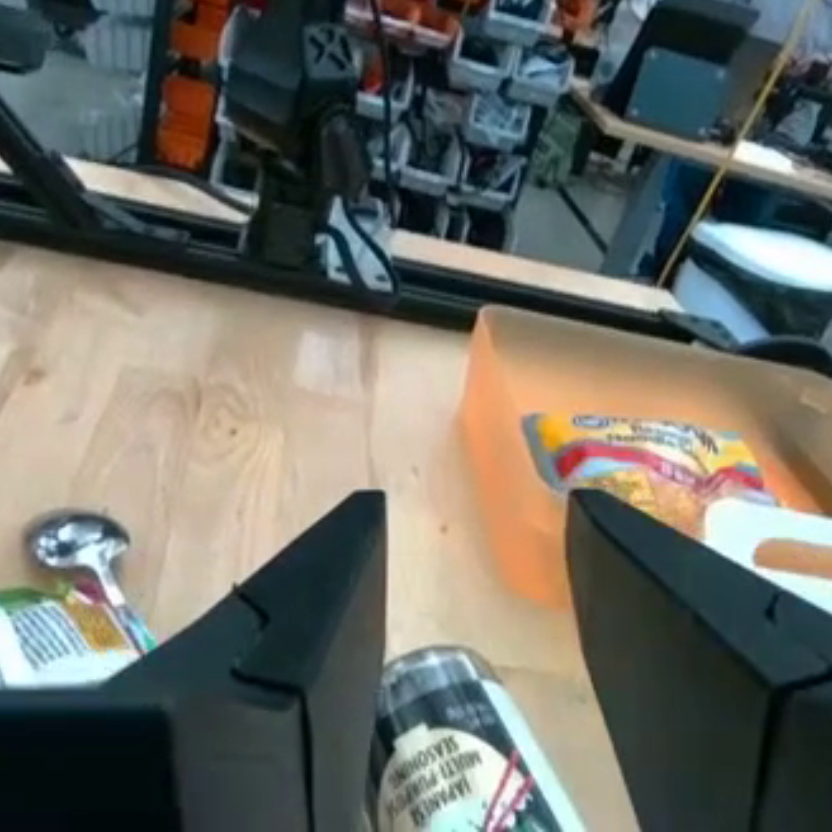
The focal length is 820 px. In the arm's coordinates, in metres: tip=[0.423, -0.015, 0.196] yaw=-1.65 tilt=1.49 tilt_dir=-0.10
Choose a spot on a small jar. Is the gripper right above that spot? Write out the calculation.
Small jar: pixel (442, 731)
Where the gripper would land: below the image
Offset right in the image ~ 0.035 m
Offset up in the image ~ 0.083 m
Image right, in the arm's axes = (cos(yaw), sin(yaw)) = (cos(-1.65), sin(-1.65)) = (-0.079, -0.997)
Image up, in the arm's axes = (-sin(yaw), cos(yaw)) = (0.997, -0.079)
Move = offset right * image right + offset up * image up = 0.035 * (-0.079, -0.997) + 0.083 * (0.997, -0.079) = (0.080, -0.041) m
Goal = tip + move = (0.423, -0.015) + (0.080, -0.041) = (0.503, -0.056) m
Length of the move = sqrt(0.080**2 + (-0.041)**2) = 0.090 m
Lined up (within 0.02 m)? 0.090 >= 0.02, so no
